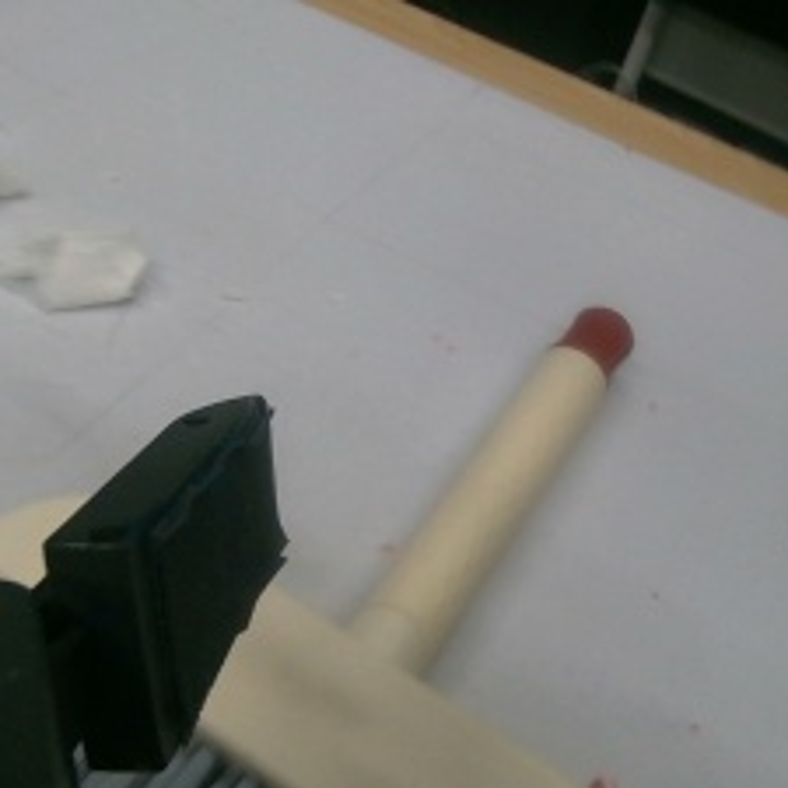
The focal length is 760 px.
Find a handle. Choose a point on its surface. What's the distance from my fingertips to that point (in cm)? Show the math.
Where the fingertips would meet: at (538, 464), depth ≈ 11.2 cm
Handle: at (509, 474), depth ≈ 21.2 cm
Ahead = object depth - fingertip depth = 21.2 - 11.2 = 10.0 cm
Right of the fingertips ≈ 0.0 cm
Down from the fingertips ≈ 0.9 cm
Distance = √(ahead² + right² + down²) = √(10.0² + 0.0² + 0.9²) = 10.0 cm
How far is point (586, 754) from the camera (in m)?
0.175
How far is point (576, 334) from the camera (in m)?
0.245
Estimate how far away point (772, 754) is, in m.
0.187
